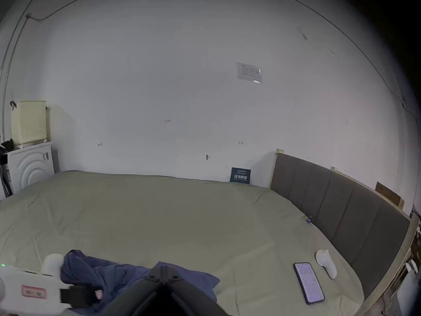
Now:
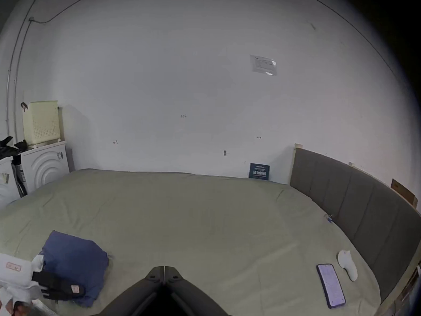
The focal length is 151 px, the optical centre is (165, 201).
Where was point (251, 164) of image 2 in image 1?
[233, 169]
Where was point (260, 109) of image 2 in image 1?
[243, 116]
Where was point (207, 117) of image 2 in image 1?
[190, 122]
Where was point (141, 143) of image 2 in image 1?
[126, 146]
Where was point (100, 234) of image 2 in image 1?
[83, 234]
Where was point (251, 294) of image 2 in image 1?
[226, 291]
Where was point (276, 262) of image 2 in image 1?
[251, 261]
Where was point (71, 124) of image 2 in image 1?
[58, 125]
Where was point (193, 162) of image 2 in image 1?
[176, 165]
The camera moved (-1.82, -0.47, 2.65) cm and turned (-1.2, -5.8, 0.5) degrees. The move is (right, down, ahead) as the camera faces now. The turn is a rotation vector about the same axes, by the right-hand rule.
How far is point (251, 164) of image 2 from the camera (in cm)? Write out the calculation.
In image 1: (233, 169)
Lens distortion: too large to triangulate
Depth by eye ≈ 108.1 cm
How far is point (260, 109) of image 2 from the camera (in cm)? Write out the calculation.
In image 1: (243, 116)
Lens distortion: too large to triangulate
Depth by eye ≈ 87.7 cm
